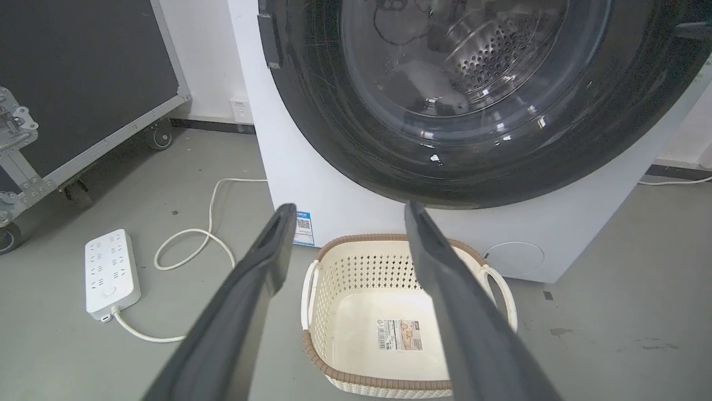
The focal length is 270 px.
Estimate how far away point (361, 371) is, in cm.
47.0
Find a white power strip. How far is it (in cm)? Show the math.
Position in the image: (108, 273)
Edges: (85, 279), (137, 270)
Size in the image = sqrt((137 - 85)**2 + (279 - 270)**2) = 53 px
Real size ~ 11.6 cm
Distance = focal length * real size / size in the image = 270 * 11.6 / 53 = 59.1 cm
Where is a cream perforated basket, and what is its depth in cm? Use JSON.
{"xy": [334, 245], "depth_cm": 49.7}
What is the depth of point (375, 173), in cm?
43.4
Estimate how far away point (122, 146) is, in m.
1.120
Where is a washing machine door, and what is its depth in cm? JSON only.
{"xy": [334, 140], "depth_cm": 41.3}
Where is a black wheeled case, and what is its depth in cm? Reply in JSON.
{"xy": [84, 83], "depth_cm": 70.7}
